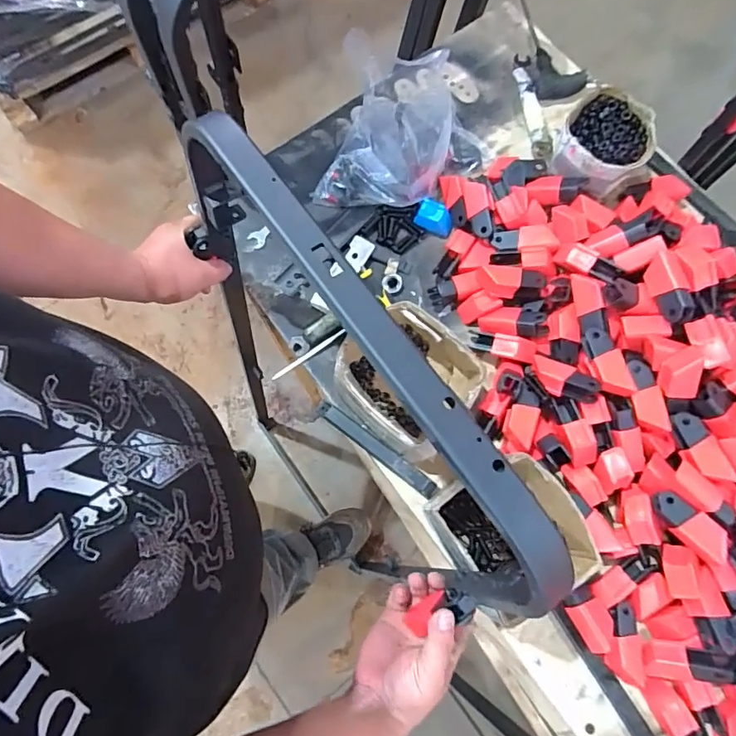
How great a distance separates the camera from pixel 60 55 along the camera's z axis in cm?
158.1

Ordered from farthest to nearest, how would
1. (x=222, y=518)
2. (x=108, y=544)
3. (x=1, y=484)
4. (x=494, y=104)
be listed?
1. (x=494, y=104)
2. (x=222, y=518)
3. (x=108, y=544)
4. (x=1, y=484)

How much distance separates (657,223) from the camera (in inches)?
25.87

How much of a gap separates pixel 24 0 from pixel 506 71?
1464 mm

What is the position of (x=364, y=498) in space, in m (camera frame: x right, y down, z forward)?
(-0.012, 0.365, 1.348)

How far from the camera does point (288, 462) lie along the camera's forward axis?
138.0cm

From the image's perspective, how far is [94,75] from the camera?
1.670 metres

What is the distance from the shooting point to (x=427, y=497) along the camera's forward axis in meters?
0.602

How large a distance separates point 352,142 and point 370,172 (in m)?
0.094

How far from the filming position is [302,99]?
68.97 inches

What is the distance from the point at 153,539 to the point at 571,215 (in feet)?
2.059

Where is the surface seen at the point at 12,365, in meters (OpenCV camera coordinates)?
(-0.176, -0.001, 0.235)

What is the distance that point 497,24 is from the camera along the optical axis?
2.629 feet

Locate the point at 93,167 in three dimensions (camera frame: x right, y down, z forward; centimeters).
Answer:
(-93.5, -68.1, 163.5)

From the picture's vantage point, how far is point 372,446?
0.613 metres

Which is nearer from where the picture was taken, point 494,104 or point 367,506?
point 494,104

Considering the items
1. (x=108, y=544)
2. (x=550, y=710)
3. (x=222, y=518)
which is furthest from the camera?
(x=550, y=710)

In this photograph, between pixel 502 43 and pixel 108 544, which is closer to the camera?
pixel 108 544

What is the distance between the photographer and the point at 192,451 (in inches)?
13.19

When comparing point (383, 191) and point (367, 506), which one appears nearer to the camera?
point (383, 191)

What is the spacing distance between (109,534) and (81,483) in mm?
31

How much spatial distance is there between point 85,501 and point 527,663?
547mm

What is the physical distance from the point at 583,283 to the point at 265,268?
0.423m
